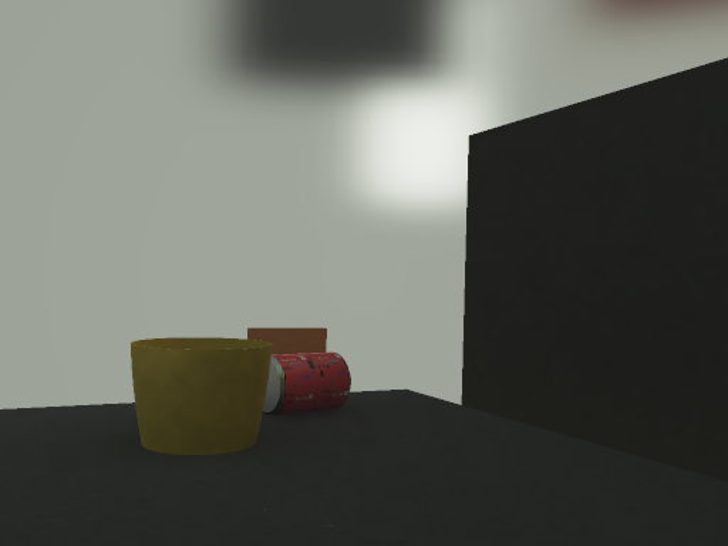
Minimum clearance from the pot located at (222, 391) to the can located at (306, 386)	76 millimeters
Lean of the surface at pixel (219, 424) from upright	10 degrees
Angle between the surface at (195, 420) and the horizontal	81 degrees
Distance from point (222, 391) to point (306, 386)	213 millimeters
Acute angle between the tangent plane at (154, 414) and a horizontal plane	81 degrees
